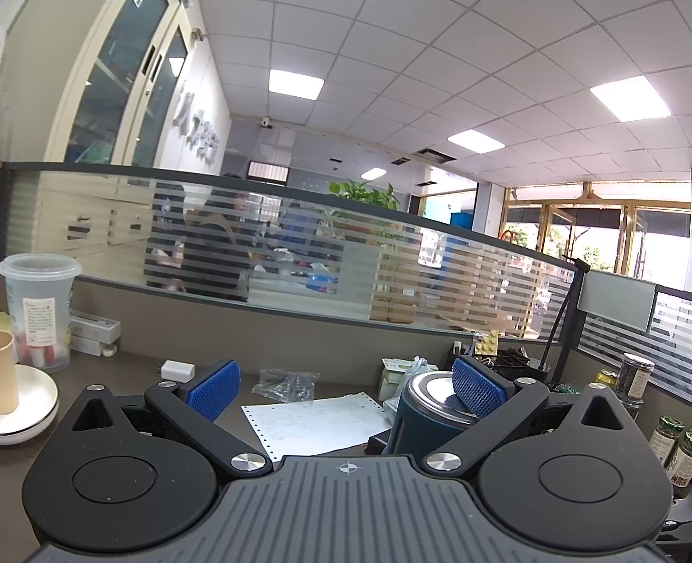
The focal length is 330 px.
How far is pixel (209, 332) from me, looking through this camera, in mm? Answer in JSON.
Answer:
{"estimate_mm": 530}
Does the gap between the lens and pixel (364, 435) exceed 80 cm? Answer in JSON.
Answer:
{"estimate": false}
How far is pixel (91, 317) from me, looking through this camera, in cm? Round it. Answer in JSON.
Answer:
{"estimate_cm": 46}
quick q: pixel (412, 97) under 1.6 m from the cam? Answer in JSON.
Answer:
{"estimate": false}
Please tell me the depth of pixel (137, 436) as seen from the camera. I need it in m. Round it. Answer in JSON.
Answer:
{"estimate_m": 0.06}
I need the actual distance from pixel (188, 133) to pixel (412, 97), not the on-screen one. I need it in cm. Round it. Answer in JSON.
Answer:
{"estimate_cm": 209}
